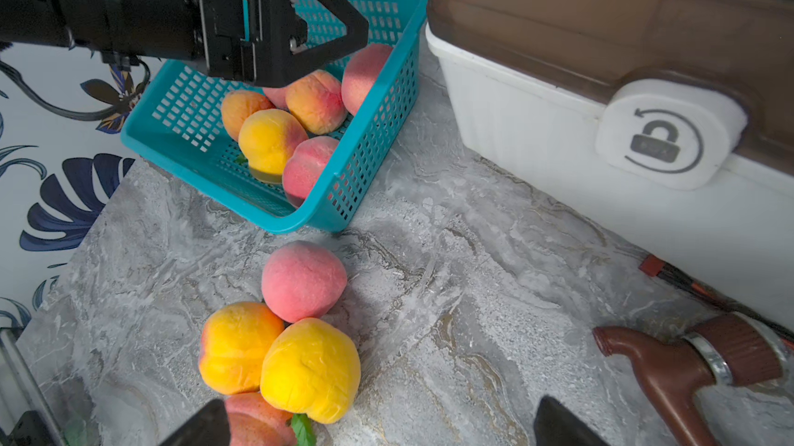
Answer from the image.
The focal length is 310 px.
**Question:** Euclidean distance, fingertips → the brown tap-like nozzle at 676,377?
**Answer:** 21.3 cm

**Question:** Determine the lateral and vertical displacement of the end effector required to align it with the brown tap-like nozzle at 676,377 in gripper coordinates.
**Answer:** 18.4 cm right and 7.3 cm down

